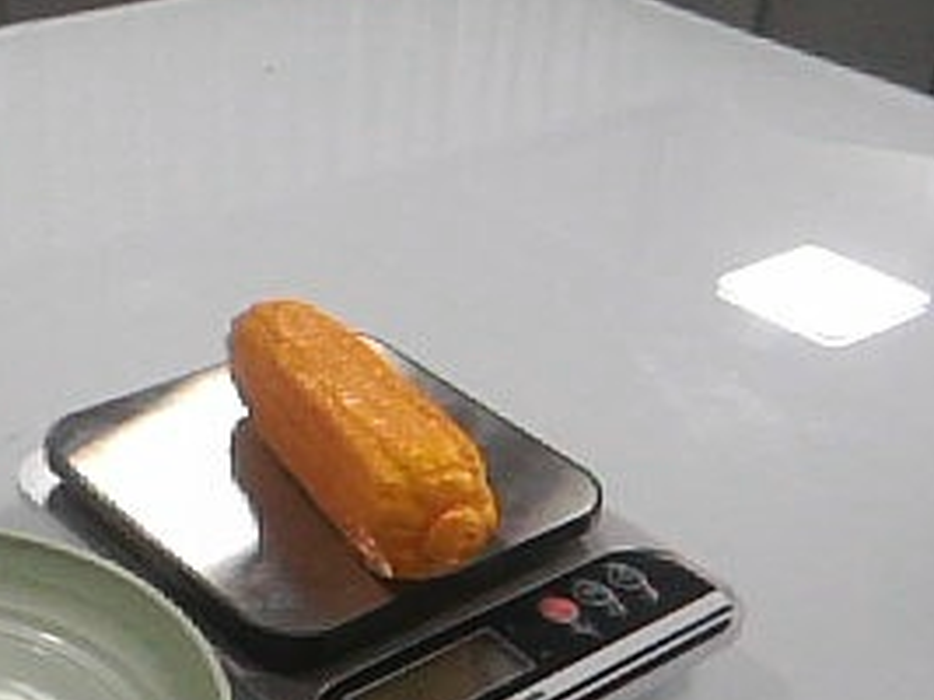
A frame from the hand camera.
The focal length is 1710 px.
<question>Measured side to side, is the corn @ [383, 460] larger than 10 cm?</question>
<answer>No.</answer>
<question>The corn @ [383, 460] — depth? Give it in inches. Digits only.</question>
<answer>18.9</answer>
